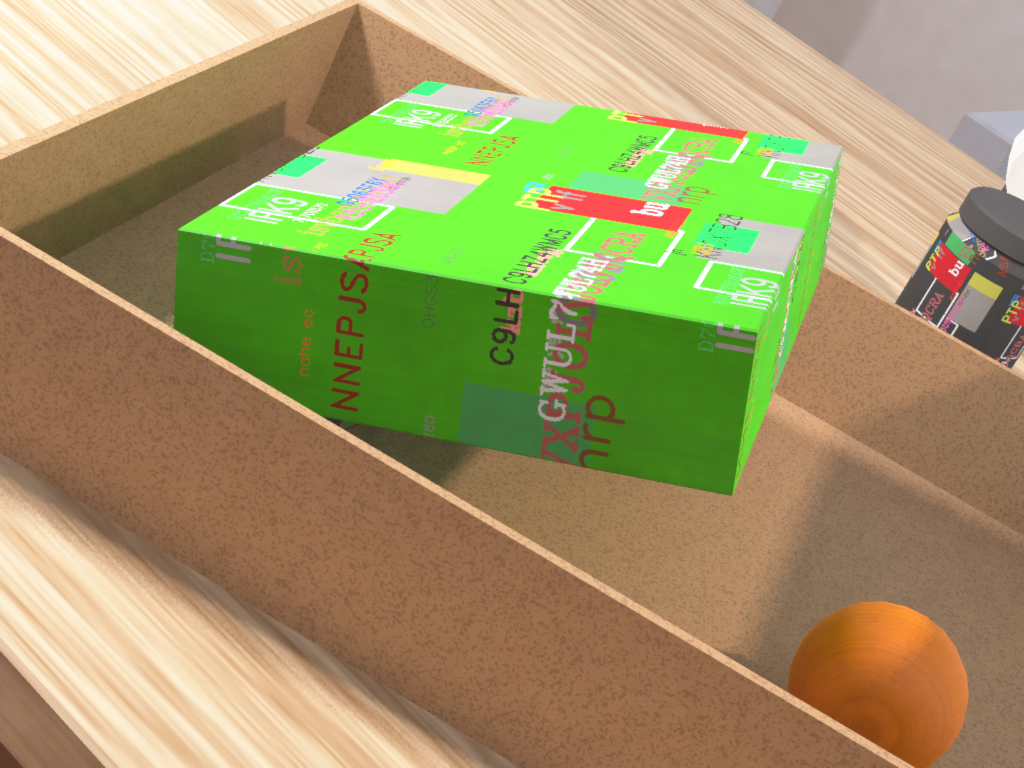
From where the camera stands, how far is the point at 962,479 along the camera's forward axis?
39.67 inches

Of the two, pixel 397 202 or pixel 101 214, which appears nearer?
pixel 397 202

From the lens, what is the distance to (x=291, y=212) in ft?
2.332

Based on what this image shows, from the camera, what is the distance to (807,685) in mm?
729

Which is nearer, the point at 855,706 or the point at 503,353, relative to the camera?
the point at 503,353

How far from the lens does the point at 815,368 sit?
3.318 feet

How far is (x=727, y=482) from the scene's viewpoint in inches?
25.90

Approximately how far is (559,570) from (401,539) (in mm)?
54

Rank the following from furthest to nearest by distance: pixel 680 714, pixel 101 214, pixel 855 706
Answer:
1. pixel 101 214
2. pixel 855 706
3. pixel 680 714

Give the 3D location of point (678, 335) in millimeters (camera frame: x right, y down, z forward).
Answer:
(54, -16, 646)

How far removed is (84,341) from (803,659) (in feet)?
0.936

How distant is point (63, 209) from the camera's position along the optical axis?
792 mm

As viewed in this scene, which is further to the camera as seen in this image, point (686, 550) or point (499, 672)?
point (686, 550)

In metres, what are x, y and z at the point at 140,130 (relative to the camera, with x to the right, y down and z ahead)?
(-0.154, -0.105, 0.824)

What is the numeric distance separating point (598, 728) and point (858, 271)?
0.646 m

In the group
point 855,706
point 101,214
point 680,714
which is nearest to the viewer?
point 680,714

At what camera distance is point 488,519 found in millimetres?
647

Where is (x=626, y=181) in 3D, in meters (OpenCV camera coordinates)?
(0.046, -0.082, 0.804)

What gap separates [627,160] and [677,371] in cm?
20.9

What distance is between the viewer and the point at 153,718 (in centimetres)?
61.2

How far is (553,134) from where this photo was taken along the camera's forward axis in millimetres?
869

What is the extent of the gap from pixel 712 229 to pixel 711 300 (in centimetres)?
9.0

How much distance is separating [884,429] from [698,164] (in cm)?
23.1
